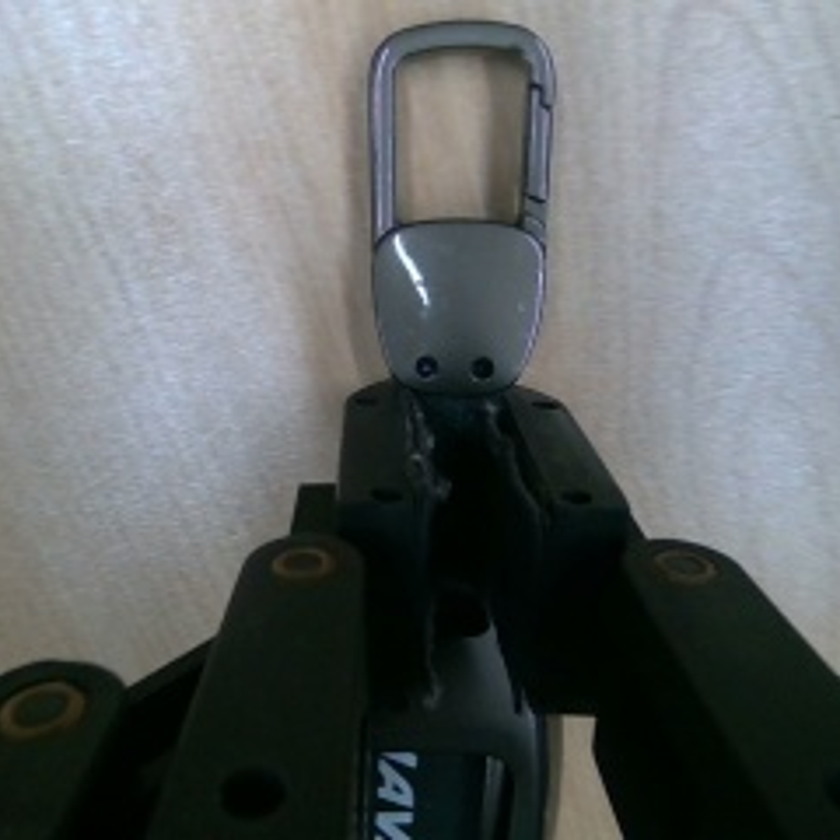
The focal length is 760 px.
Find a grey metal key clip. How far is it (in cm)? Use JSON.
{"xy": [456, 271], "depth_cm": 8.2}
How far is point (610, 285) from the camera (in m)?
0.10
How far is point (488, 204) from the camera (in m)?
0.10
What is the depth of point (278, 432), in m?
0.11
